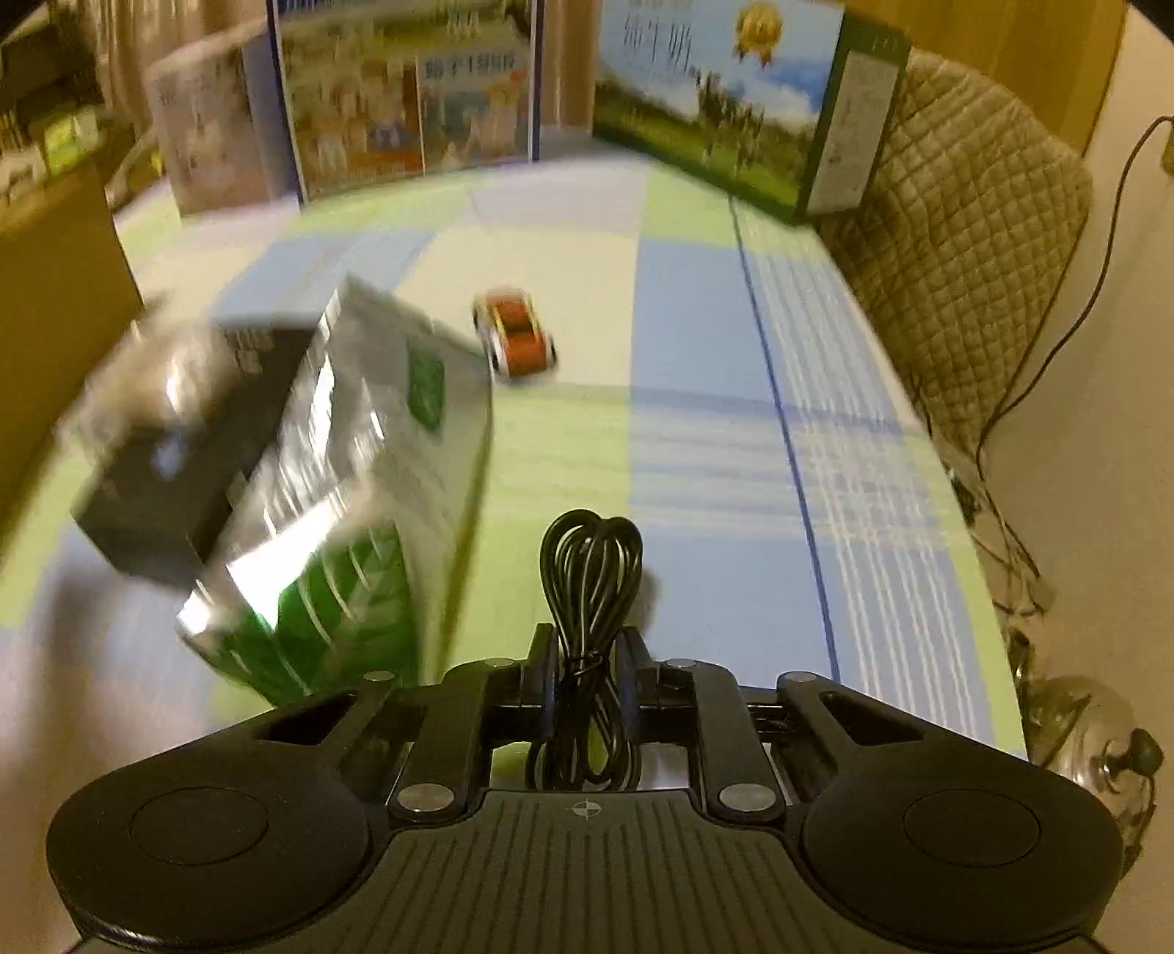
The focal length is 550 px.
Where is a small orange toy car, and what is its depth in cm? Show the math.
Location: (519, 349)
Endpoints: (484, 345), (537, 322)
Apparent span = √((537 − 484)² + (345 − 322)²) = 58 px
Physical span ≈ 2.8 cm
Depth = focal length × physical span ÷ apparent span = 550 × 2.8 ÷ 58 = 26.6 cm
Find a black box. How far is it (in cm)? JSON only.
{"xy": [156, 511], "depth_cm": 15.3}
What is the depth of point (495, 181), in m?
0.414
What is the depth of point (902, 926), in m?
0.033
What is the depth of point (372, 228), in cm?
36.0
